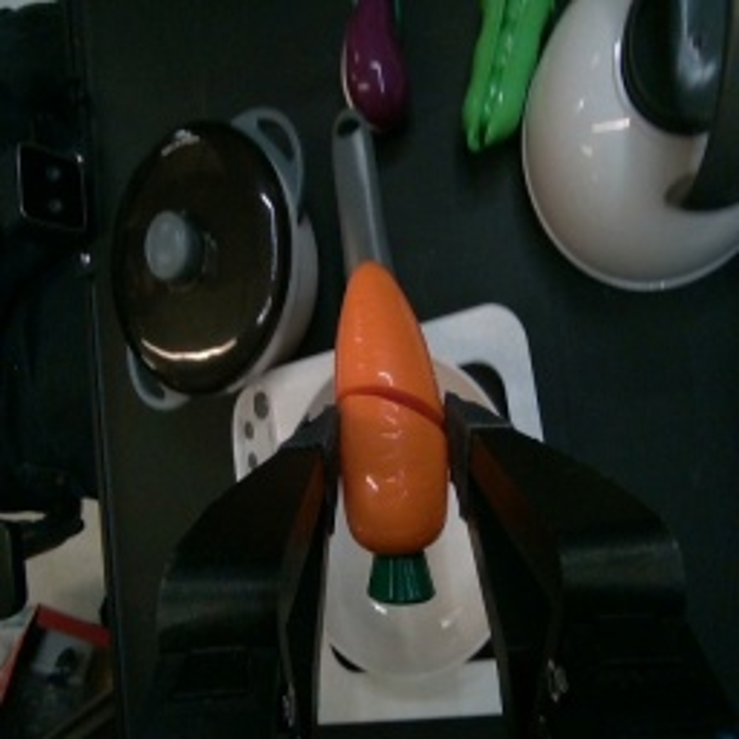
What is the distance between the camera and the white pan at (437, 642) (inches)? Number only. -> 9.7
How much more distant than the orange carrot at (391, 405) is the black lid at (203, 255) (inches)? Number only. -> 4.0
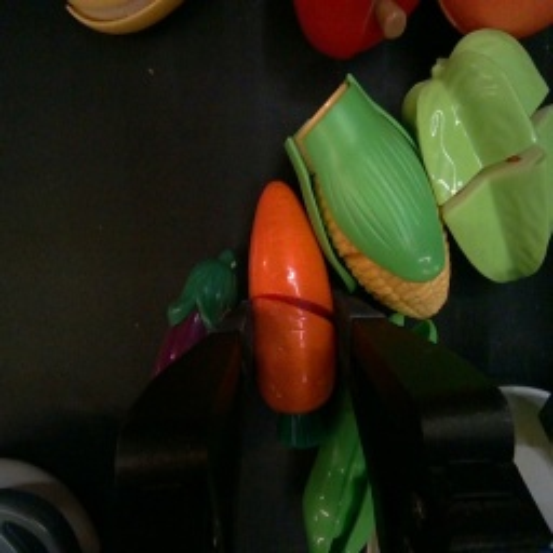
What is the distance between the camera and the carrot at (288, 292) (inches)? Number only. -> 5.1
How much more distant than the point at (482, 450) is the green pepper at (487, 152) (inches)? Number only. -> 1.9
